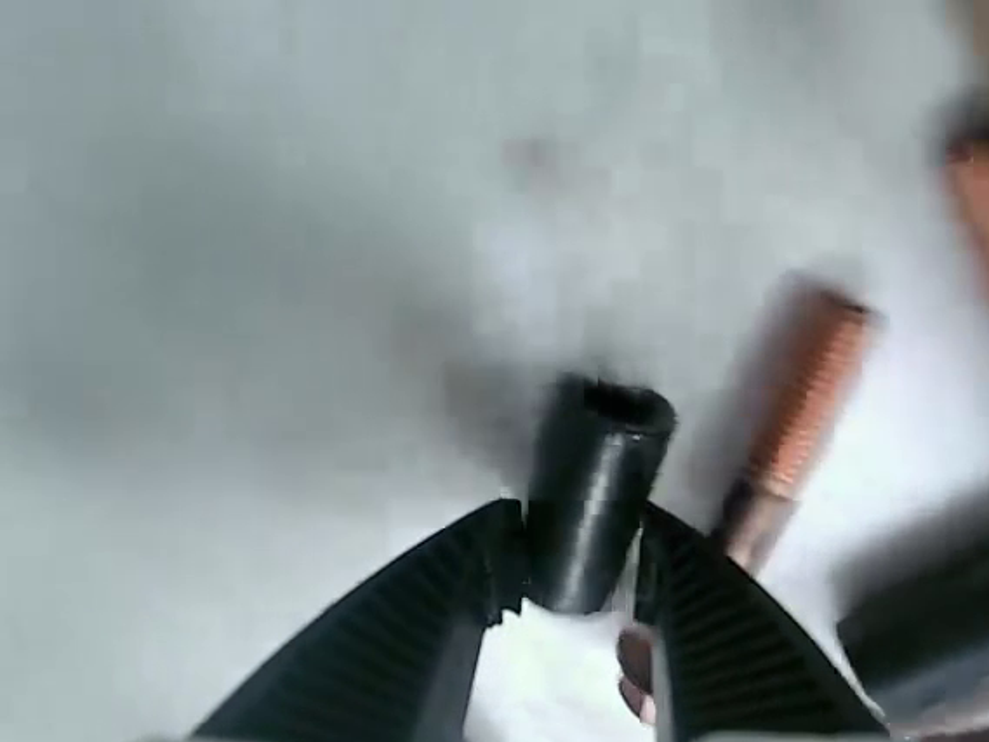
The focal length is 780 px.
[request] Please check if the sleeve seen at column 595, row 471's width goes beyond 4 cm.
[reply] no
